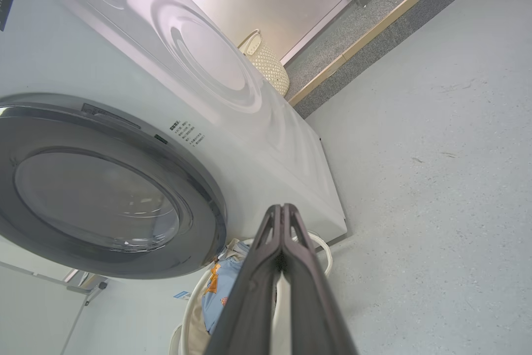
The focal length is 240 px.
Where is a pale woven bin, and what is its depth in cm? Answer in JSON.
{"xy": [254, 48], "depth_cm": 95.6}
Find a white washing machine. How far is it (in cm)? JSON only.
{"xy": [142, 144], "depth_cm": 34.7}
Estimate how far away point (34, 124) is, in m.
0.327
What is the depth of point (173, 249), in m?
0.554
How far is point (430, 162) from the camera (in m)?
0.580
